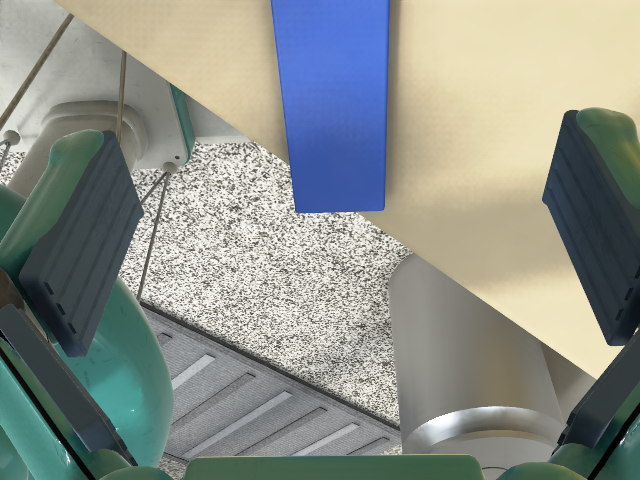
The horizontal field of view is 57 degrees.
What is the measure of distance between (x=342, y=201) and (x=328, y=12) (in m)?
0.105

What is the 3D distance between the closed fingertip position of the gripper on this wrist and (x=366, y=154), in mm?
166

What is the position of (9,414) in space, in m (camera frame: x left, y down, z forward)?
(0.047, 0.026, 0.088)

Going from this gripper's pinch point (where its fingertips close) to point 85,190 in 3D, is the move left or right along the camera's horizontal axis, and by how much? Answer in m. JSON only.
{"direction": "left", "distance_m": 0.050}

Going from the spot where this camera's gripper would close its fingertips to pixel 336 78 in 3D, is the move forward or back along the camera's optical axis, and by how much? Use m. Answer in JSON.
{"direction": "forward", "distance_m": 0.134}

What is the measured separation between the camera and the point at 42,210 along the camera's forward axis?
0.109 meters

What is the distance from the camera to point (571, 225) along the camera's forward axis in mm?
121

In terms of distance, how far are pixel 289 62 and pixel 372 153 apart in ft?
0.209

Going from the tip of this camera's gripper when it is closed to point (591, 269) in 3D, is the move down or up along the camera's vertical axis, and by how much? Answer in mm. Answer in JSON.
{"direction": "down", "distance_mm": 23}

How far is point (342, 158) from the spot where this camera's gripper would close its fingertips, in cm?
16.7

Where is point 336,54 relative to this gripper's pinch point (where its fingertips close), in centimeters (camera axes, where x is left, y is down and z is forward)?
(-0.3, -6.5, 12.5)

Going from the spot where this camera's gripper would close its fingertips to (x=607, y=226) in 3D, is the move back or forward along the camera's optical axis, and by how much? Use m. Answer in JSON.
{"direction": "back", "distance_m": 0.030}

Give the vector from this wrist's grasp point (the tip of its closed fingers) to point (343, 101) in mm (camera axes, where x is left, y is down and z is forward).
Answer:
(-7, -48, 142)

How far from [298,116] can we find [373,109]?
36mm

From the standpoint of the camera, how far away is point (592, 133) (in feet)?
0.380

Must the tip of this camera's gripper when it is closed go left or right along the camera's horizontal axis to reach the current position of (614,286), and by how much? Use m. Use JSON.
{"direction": "right", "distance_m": 0.049}

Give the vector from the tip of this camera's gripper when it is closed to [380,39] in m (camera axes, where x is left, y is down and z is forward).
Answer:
(-0.022, -0.069, 0.120)

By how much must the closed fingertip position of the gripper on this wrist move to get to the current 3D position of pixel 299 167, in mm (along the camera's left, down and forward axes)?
(15, -20, 170)

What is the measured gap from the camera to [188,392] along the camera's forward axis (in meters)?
2.034

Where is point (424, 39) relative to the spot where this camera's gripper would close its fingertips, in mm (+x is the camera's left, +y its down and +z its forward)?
(-44, -74, 132)
